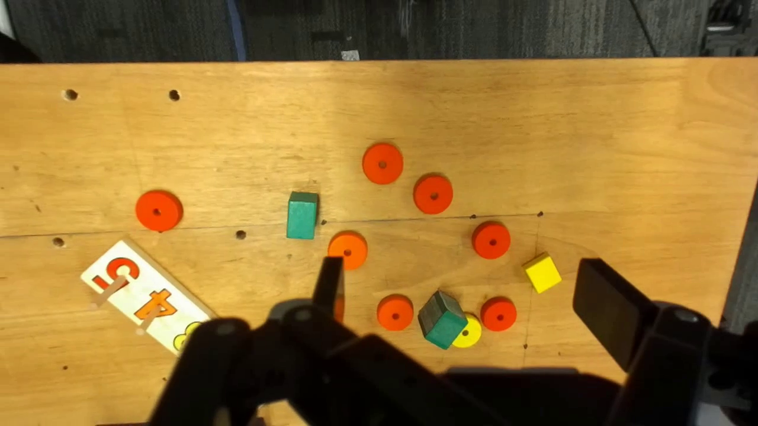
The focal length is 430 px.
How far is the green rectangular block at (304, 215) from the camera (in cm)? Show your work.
Real size ≈ 2.4 cm
Endpoints: (288, 214), (316, 216)
Size in the image = sqrt((316 - 288)^2 + (216 - 214)^2) = 28 px
Depth = focal length * real size / size in the image = 430 * 2.4 / 28 = 36.9 cm
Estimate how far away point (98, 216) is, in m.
0.387
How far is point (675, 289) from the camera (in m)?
0.475
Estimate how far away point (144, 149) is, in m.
0.372
